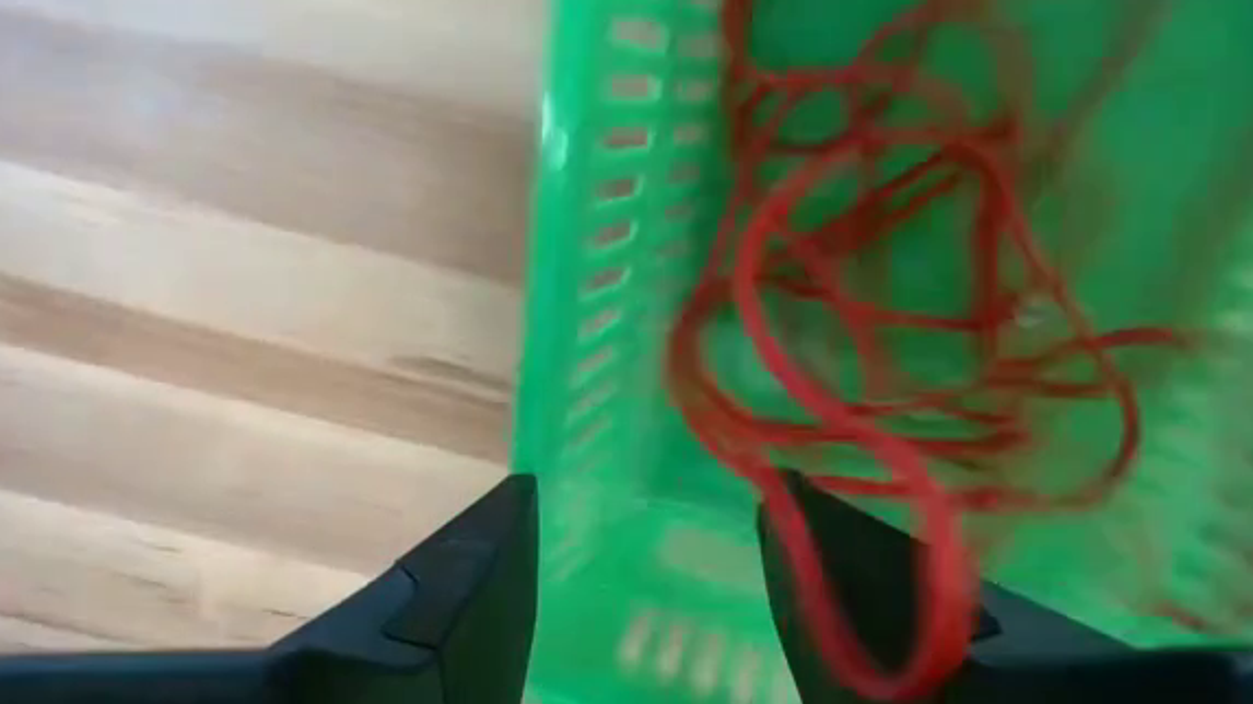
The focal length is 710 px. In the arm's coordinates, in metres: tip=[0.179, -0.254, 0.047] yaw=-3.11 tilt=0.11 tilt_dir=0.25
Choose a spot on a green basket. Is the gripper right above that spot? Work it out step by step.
Green basket: pixel (657, 652)
Spot straight below the gripper: (663, 390)
Error right in the image ≈ 0.001 m
Error up in the image ≈ -0.040 m
Image right, in the arm's axes = (cos(yaw), sin(yaw)) = (cos(-3.11), sin(-3.11)) = (-1.000, -0.032)
Image up, in the arm's axes = (-sin(yaw), cos(yaw)) = (0.032, -1.000)
Move = error right * image right + error up * image up = 0.001 * (-1.000, -0.032) + (-0.040) * (0.032, -1.000) = (-0.002, 0.040) m
New position = tip + move = (0.179, -0.254) + (-0.002, 0.040) = (0.177, -0.214) m
Length of the move = sqrt((-0.002)^2 + 0.040^2) = 0.040 m
Lined up (within 0.02 m)? 0.040 >= 0.02, so no
